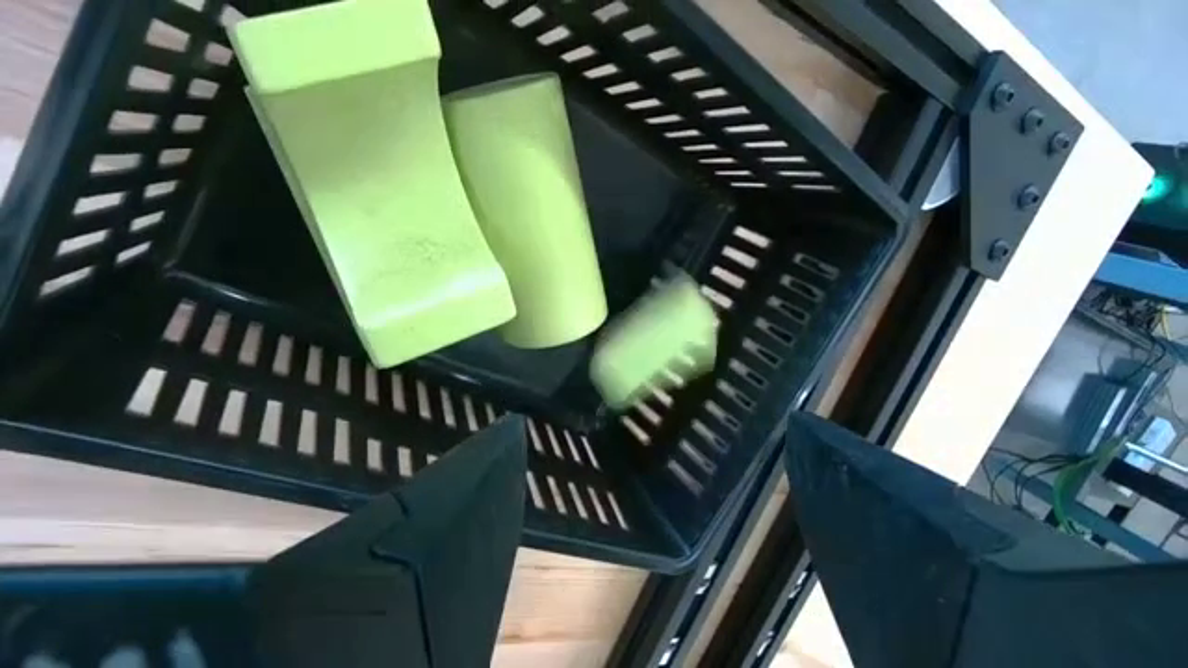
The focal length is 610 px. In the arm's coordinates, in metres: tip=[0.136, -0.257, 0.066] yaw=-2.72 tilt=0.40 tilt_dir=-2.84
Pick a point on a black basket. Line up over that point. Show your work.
Black basket: pixel (780, 279)
Spot straight below the gripper: (570, 338)
Offset right in the image: about 0.064 m
Offset up in the image: about 0.008 m
Image right, in the arm's axes = (cos(yaw), sin(yaw)) = (cos(-2.72), sin(-2.72)) = (-0.912, -0.409)
Image up, in the arm's axes = (-sin(yaw), cos(yaw)) = (0.409, -0.912)
Move = offset right * image right + offset up * image up = 0.064 * (-0.912, -0.409) + 0.008 * (0.409, -0.912) = (-0.055, -0.033) m
New position = tip + move = (0.136, -0.257) + (-0.055, -0.033) = (0.081, -0.290) m
Length of the move = sqrt((-0.055)^2 + (-0.033)^2) = 0.064 m
Lined up before the move (within 0.02 m)? 0.064 >= 0.02, so no
